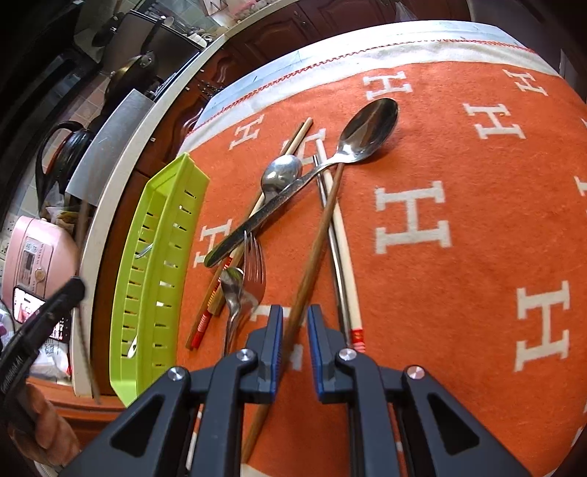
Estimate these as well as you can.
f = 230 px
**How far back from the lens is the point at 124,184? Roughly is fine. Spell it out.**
thirty-four centimetres

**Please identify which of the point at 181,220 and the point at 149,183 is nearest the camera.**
the point at 181,220

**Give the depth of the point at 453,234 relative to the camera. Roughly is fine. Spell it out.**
ten centimetres

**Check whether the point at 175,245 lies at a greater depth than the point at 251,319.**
yes

